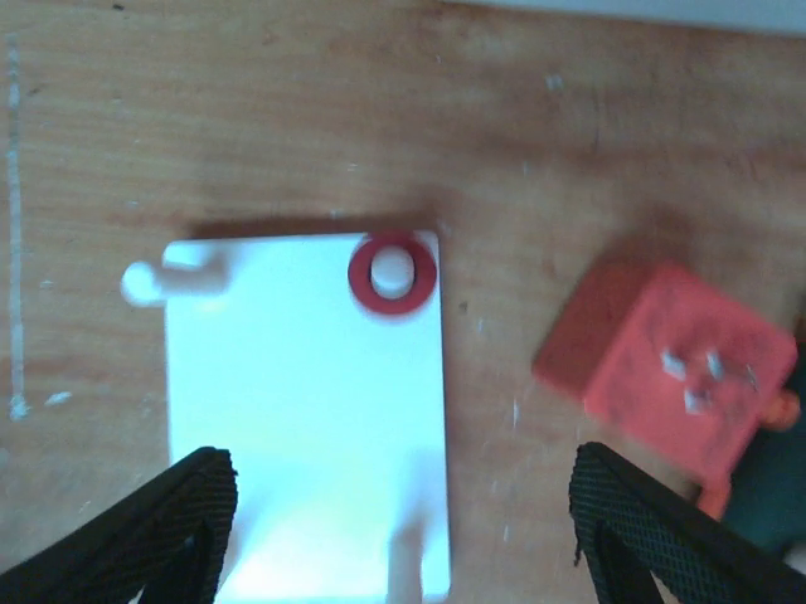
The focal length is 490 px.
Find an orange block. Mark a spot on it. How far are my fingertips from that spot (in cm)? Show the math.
Where the fingertips would meet: pixel (403, 468), depth ≈ 9.6 cm
Orange block: pixel (664, 357), depth ≈ 16.8 cm
Forward = object depth − fingertip depth = 16.8 − 9.6 = 7.2 cm
Right of the fingertips ≈ 9.1 cm
Down from the fingertips ≈ -1.3 cm
Distance = √(forward² + right² + down²) = √(7.2² + 9.1² + (-1.3)²) = 11.7 cm
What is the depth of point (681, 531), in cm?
6.1
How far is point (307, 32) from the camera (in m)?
0.228
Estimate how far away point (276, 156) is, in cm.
22.8
